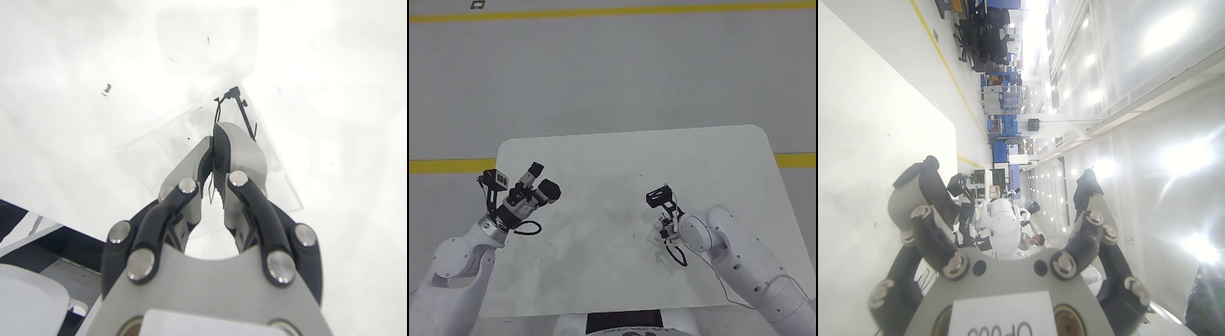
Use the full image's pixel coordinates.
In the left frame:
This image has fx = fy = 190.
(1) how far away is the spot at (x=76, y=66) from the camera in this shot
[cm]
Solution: 13.5cm.
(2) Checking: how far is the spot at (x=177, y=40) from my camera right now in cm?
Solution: 11.2cm.
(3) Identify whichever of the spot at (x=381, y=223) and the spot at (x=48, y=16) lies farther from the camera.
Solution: The spot at (x=381, y=223).
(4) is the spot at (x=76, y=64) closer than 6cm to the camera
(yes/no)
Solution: No.
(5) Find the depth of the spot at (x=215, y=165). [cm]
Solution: 11.8cm.
